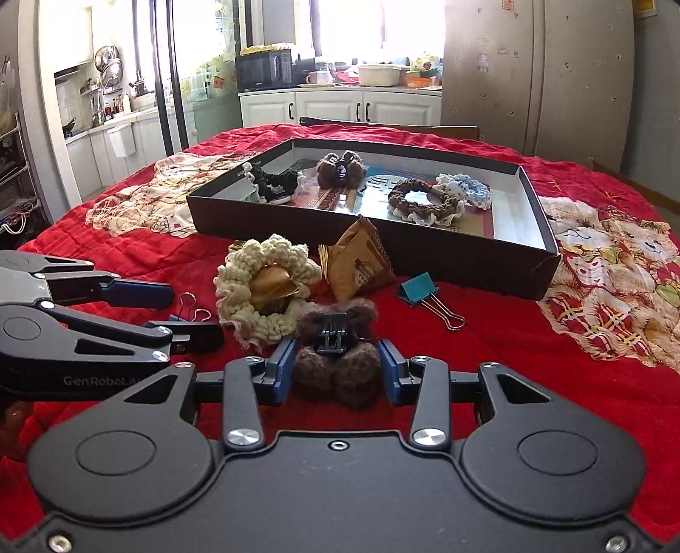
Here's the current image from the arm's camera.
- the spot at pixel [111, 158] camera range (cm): 254.6
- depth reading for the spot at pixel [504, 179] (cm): 35.0
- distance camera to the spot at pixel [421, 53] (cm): 159.3
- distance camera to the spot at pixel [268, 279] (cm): 17.7
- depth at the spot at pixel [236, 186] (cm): 34.5
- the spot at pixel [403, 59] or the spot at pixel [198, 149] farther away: spot at pixel [403, 59]
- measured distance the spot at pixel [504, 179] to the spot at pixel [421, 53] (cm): 176.7
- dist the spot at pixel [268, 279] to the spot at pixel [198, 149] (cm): 53.8
